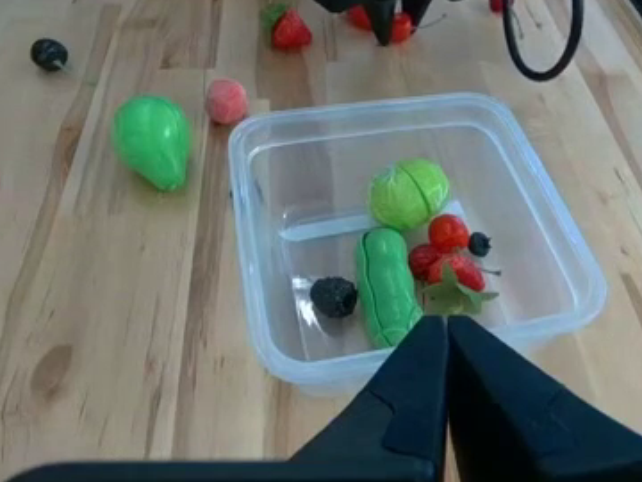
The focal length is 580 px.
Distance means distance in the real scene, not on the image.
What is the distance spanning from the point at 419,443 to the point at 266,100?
16.66 inches

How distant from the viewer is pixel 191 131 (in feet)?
1.436

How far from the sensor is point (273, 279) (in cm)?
34.4

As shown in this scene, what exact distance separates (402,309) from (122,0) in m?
0.411

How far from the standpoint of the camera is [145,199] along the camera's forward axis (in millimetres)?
397

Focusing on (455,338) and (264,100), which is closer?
(455,338)

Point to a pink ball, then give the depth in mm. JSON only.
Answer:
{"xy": [225, 100], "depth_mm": 427}

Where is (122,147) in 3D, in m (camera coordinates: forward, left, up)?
(0.385, 0.123, 0.059)

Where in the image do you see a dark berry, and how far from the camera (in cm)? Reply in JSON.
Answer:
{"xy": [332, 297], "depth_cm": 32.5}

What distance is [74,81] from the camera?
0.474 metres

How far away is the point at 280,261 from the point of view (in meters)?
0.364

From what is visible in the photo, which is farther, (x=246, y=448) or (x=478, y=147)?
(x=478, y=147)

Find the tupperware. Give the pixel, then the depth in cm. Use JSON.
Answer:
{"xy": [555, 202], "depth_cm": 30.6}

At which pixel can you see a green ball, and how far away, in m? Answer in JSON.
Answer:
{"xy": [409, 195], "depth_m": 0.351}

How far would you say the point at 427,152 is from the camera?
38.0 centimetres

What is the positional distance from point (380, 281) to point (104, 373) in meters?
0.154

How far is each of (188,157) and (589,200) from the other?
0.935ft

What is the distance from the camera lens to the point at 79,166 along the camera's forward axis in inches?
16.38

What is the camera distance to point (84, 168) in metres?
0.415

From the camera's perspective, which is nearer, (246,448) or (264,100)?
(246,448)

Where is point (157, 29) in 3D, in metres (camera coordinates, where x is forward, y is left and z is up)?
(0.519, 0.138, 0.181)
